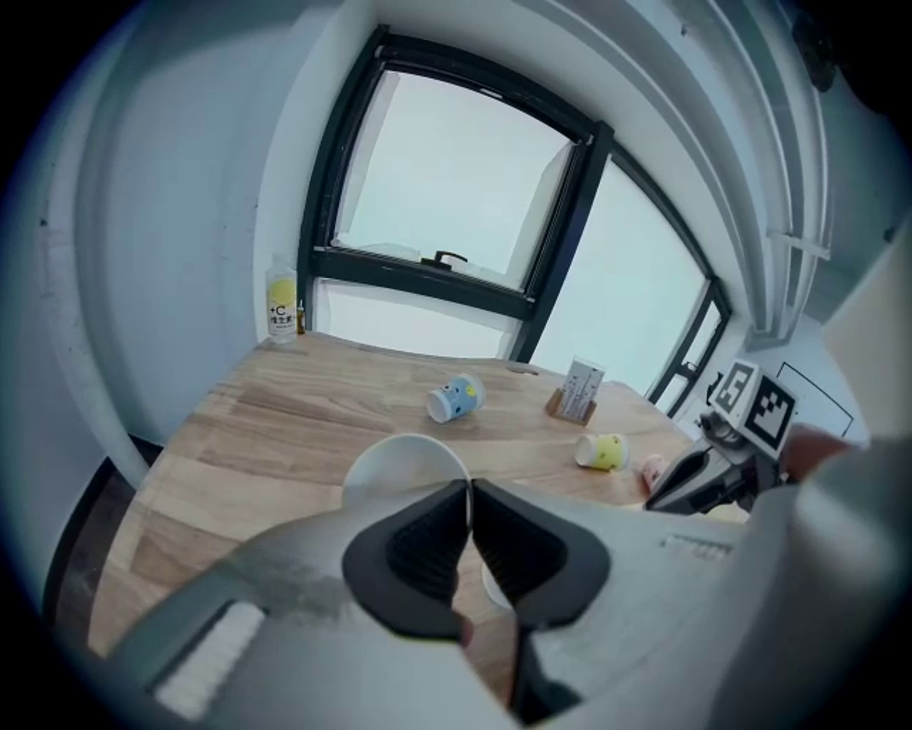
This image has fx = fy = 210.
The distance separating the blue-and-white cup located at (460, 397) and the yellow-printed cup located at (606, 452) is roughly 0.269 meters.
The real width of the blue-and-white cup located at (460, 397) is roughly 0.058 meters.
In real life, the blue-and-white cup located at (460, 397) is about 0.099 meters long.
